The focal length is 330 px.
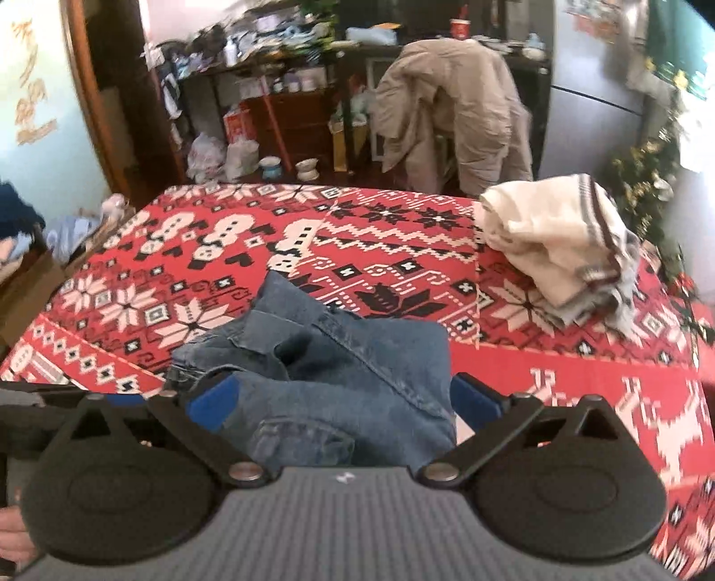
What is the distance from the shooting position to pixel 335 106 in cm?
161.7

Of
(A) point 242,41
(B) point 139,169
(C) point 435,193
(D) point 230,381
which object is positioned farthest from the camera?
(B) point 139,169

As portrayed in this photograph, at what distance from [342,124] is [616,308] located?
1597 mm

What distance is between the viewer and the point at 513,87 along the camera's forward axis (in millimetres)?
795

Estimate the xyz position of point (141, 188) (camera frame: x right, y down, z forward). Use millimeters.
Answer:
(-1499, -780, 2052)

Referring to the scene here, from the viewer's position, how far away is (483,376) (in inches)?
10.88

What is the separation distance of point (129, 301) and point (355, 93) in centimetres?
162.2

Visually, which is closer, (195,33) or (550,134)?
(550,134)

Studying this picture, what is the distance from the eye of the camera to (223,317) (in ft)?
1.18

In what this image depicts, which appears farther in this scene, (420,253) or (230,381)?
(420,253)

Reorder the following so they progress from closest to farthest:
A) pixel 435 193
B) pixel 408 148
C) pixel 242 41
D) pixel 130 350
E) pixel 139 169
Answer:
pixel 130 350
pixel 408 148
pixel 435 193
pixel 242 41
pixel 139 169

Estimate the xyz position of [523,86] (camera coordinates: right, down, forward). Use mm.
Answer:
(805, -928, 1106)

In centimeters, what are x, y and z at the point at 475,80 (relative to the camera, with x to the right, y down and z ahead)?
(38.8, -62.8, 77.3)

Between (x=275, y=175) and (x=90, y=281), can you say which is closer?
(x=90, y=281)

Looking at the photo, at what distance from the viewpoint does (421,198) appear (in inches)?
20.52

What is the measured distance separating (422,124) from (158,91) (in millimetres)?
1628

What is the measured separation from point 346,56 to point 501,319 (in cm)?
146.1

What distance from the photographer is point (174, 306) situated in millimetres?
378

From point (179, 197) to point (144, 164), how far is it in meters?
2.45

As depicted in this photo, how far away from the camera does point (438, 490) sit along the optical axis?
5.0 centimetres

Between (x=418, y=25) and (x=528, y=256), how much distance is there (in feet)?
5.57

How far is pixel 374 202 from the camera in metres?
0.52

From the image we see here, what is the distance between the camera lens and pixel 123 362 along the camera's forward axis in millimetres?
316
